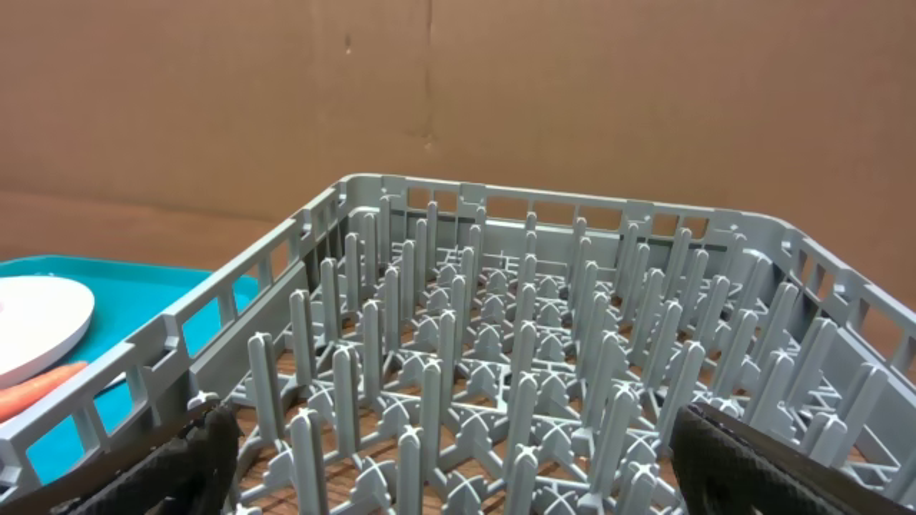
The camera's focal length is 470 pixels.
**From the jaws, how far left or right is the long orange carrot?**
left: 29.6 centimeters

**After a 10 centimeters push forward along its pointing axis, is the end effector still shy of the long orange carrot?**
yes

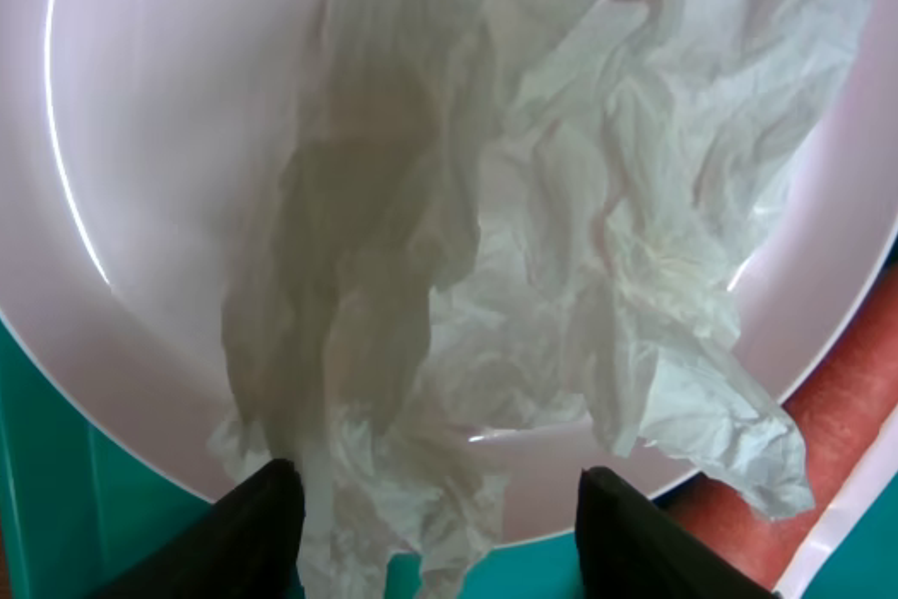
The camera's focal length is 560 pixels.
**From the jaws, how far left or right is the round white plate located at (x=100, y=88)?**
left: 7.1 centimeters

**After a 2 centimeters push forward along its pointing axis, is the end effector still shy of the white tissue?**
yes

